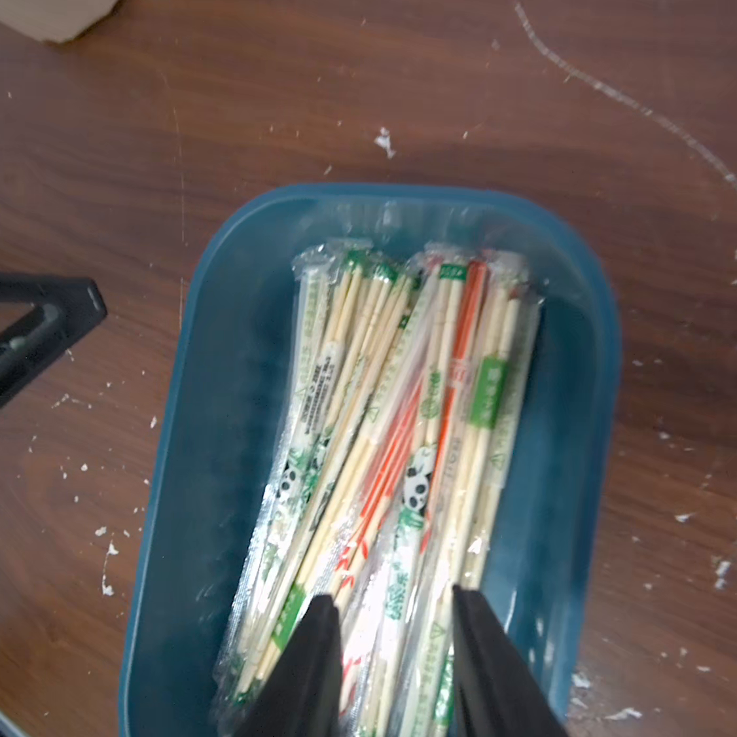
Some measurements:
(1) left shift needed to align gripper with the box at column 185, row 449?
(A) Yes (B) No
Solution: (A)
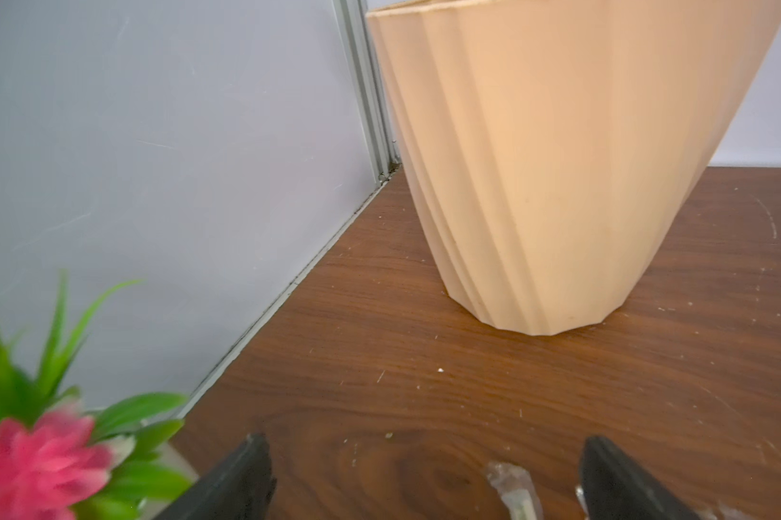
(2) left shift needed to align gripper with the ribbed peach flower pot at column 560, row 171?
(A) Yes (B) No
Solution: (B)
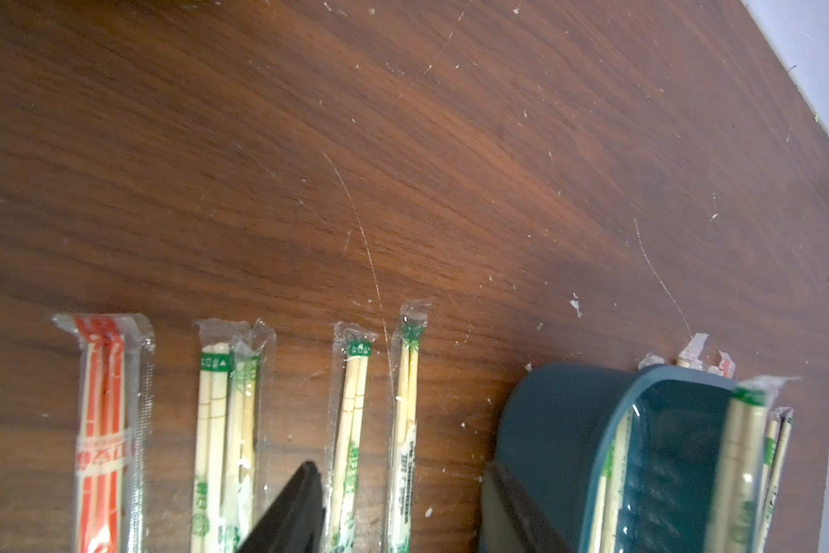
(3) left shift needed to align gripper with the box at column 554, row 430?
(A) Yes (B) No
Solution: (B)
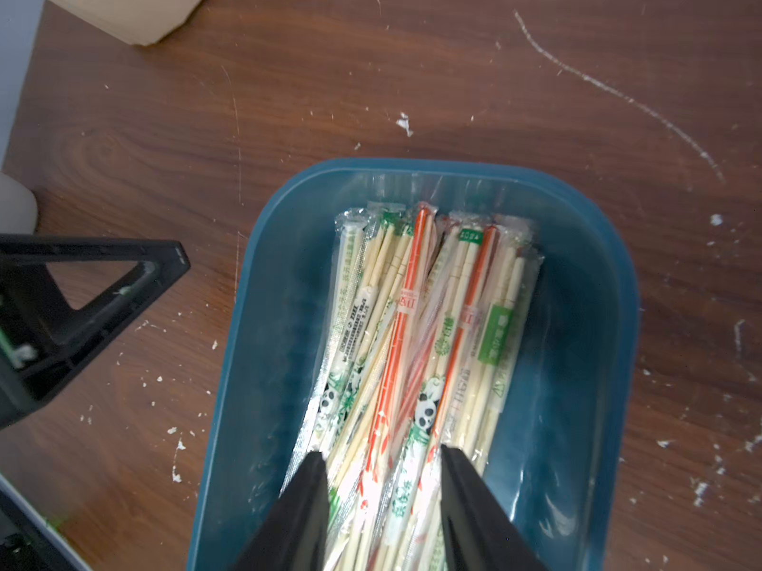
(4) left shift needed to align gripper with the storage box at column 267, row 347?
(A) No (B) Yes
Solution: (B)
